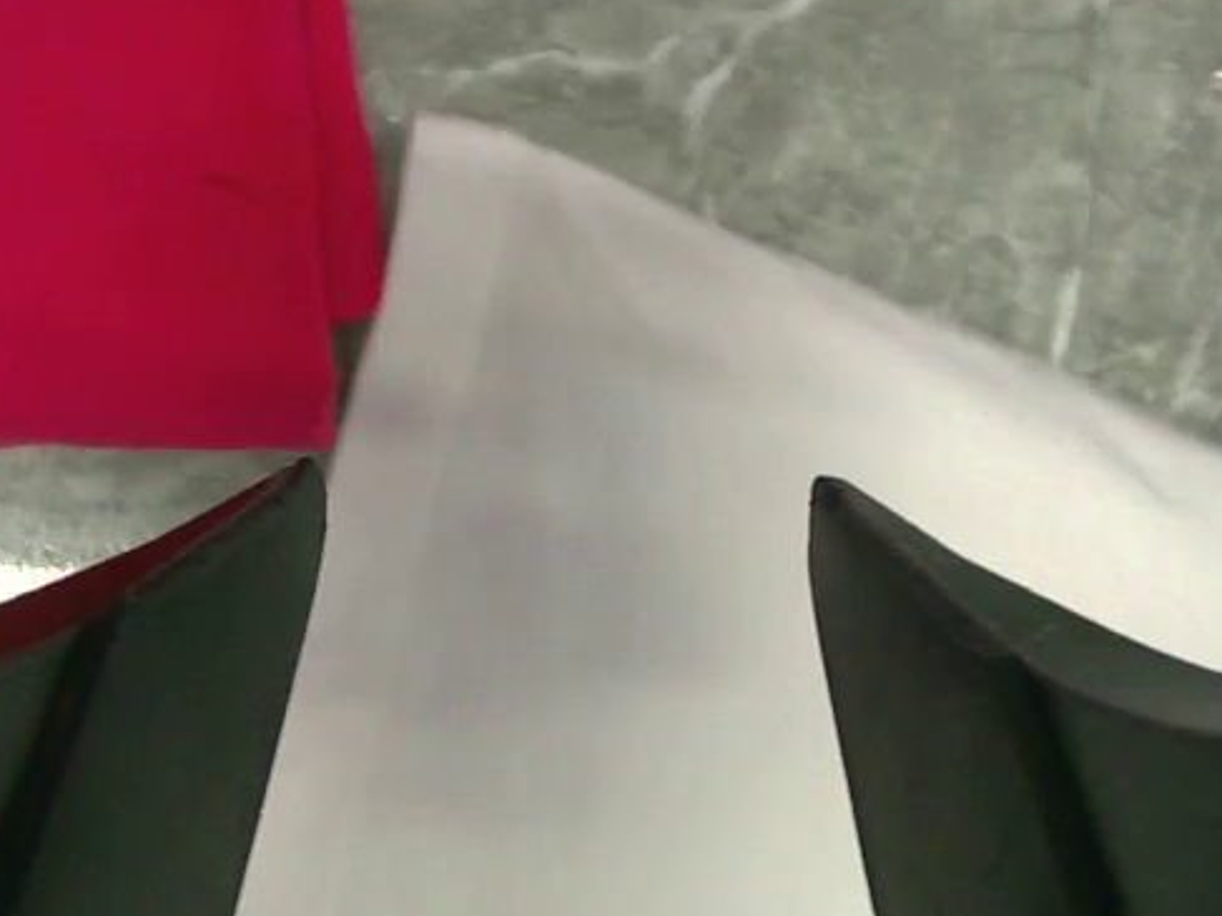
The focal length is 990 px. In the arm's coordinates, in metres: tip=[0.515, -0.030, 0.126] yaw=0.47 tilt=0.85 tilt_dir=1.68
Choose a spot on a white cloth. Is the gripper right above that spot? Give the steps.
White cloth: at (560, 761)
Where the gripper would land: (428, 408)
Error right in the picture ≈ 0.037 m
Error up in the picture ≈ -0.102 m
Picture right, in the arm's axes = (cos(yaw), sin(yaw)) = (cos(0.47), sin(0.47)) = (0.892, 0.453)
Picture up, in the arm's axes = (-sin(yaw), cos(yaw)) = (-0.453, 0.892)
Move = error right × picture right + error up × picture up = 0.037 × (0.892, 0.453) + (-0.102) × (-0.453, 0.892) = (0.079, -0.074) m
Target = tip + move = (0.515, -0.030) + (0.079, -0.074) = (0.594, -0.104) m
Distance to move = √(0.079² + (-0.074)²) = 0.108 m
Lined up (within 0.02 m)? 0.108 ≥ 0.02, so no
